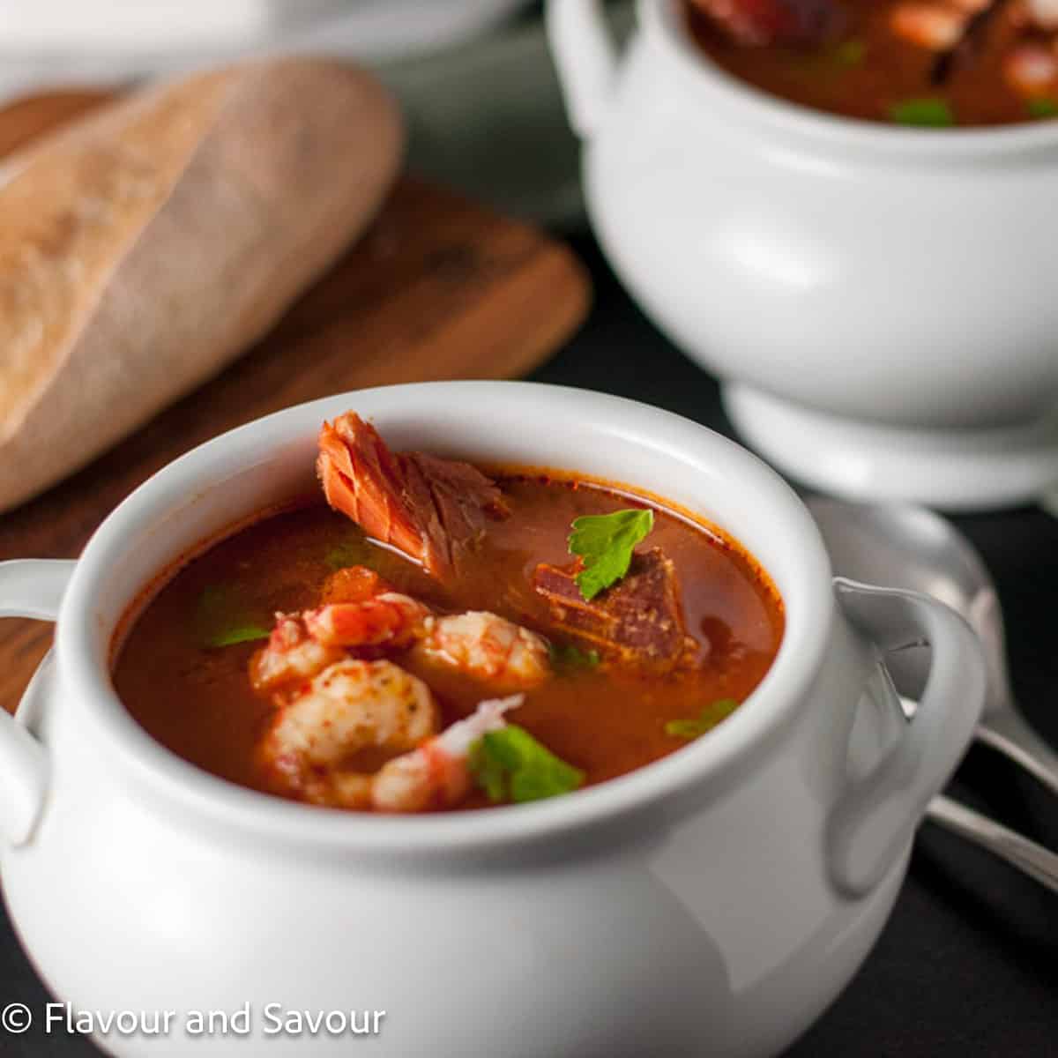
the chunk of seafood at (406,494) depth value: 42 cm
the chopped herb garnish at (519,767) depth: 37 cm
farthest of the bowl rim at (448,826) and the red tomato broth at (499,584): The red tomato broth
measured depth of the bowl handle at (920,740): 38 cm
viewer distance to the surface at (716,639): 40 cm
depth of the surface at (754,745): 36 cm
